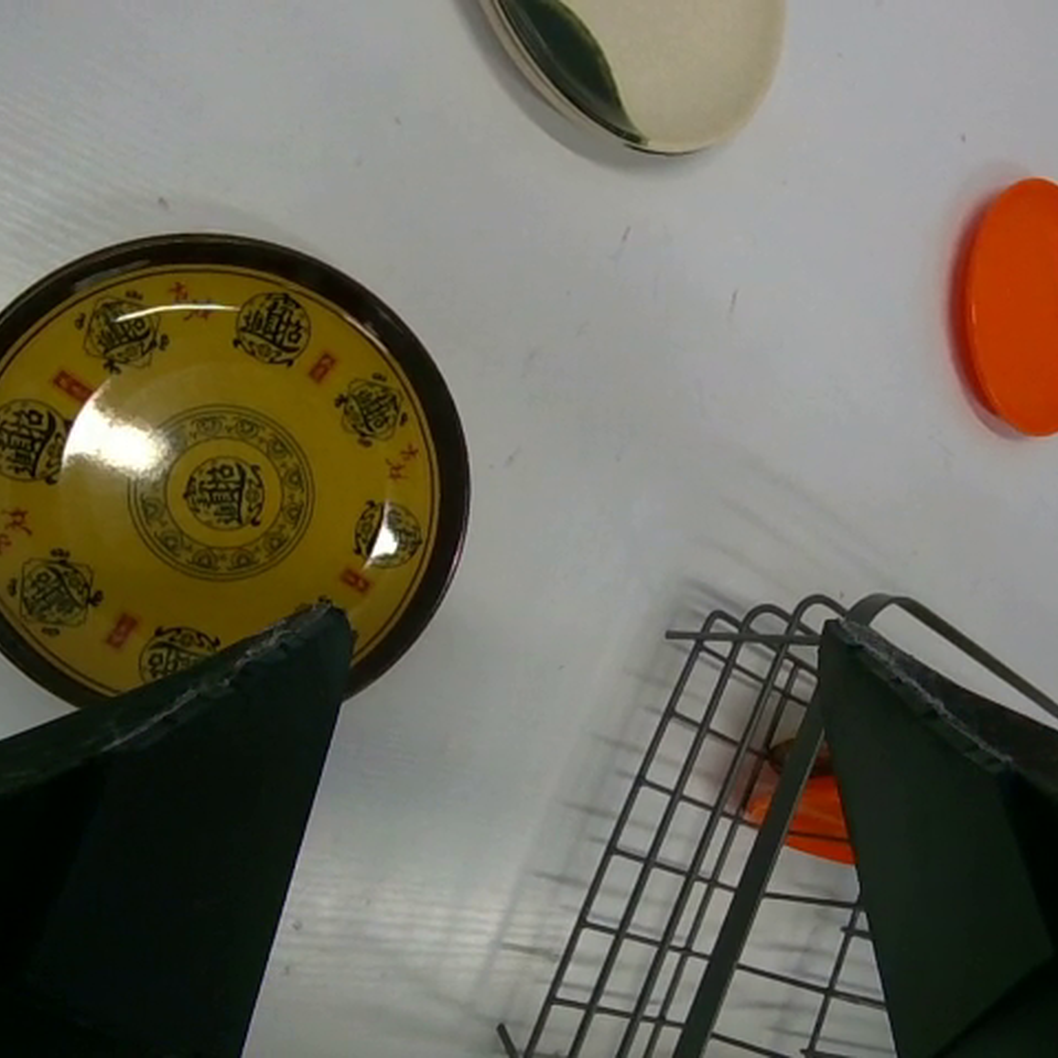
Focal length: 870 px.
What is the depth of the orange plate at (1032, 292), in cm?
50.6
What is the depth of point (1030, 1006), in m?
0.075
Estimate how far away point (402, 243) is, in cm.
30.1
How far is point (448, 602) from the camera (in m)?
0.322
